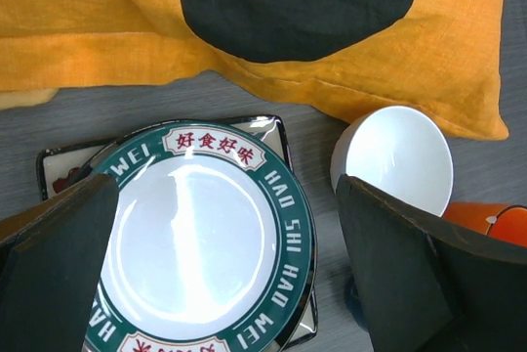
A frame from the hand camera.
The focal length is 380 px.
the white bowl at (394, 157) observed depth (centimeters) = 38.7
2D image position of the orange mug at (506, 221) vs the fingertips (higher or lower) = lower
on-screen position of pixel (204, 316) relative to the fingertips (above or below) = below
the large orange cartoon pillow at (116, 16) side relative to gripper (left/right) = left
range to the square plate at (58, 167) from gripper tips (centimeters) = 19.5
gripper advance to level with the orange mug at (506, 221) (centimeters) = 7.9
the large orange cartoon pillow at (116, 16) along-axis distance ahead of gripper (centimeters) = 14.8
